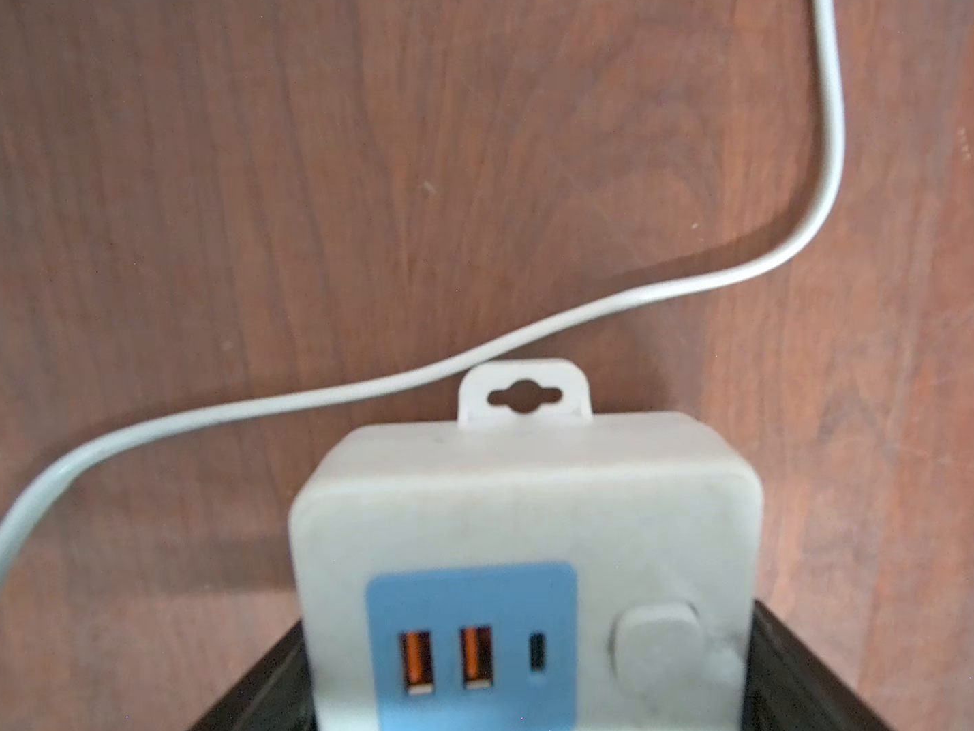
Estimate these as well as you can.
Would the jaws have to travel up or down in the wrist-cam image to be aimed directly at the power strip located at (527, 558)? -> up
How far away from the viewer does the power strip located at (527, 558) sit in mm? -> 70 millimeters
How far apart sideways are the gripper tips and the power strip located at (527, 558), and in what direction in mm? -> left by 2 millimeters
